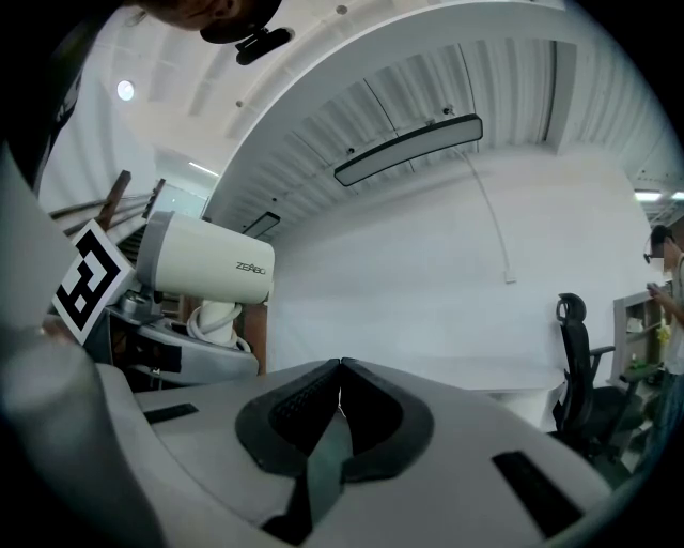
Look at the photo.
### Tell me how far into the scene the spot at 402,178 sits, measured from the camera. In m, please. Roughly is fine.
1.74 m

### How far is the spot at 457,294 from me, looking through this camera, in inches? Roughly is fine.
46 in

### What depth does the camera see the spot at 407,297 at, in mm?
1420 mm

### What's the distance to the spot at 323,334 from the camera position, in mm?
1921 mm

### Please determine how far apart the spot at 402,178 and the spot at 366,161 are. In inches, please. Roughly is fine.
31 in

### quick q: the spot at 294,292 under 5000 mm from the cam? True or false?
True

